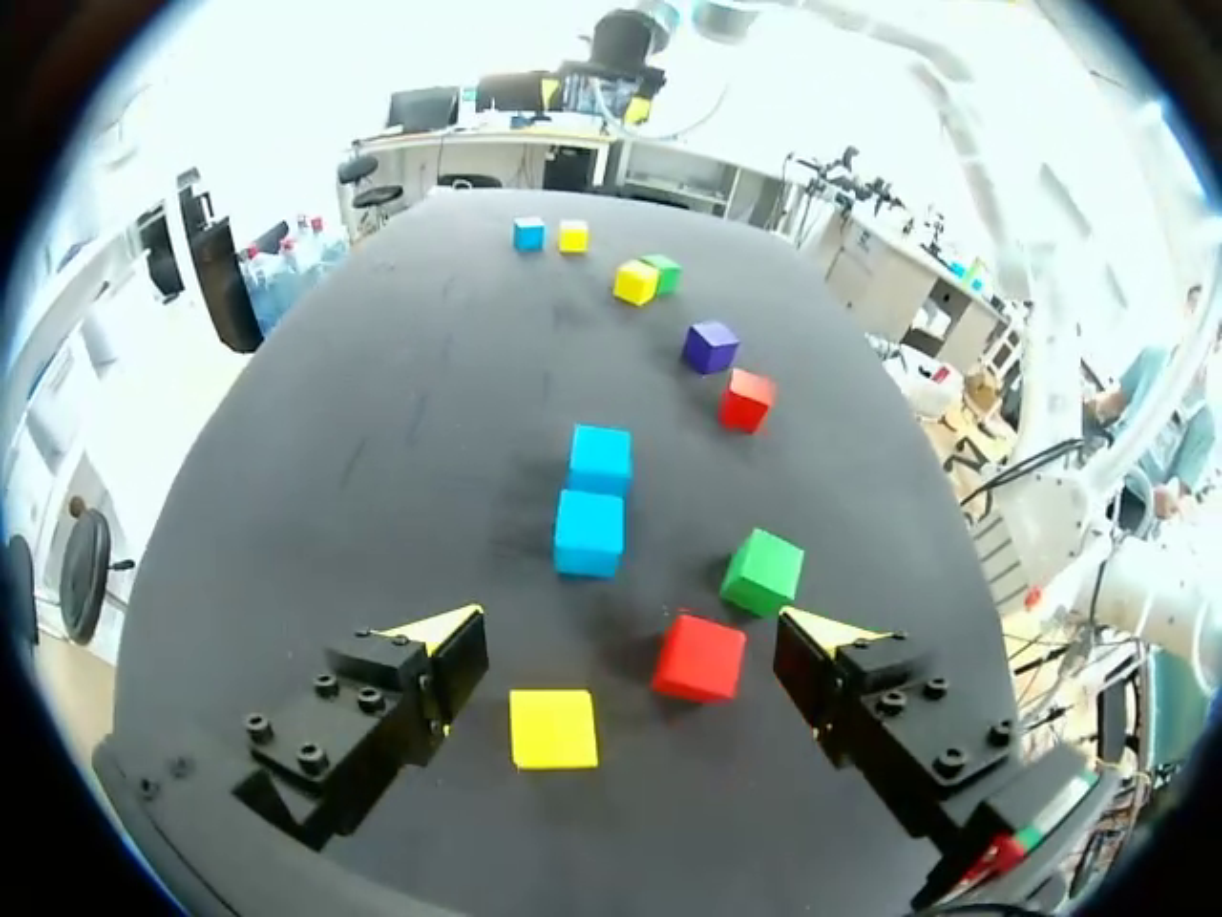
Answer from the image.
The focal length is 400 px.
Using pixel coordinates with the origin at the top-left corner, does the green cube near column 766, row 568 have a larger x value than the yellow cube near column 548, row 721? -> yes
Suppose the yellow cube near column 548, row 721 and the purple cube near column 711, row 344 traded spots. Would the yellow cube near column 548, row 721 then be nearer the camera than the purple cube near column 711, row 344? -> no
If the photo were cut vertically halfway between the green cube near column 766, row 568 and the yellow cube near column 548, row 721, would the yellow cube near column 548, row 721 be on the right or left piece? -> left
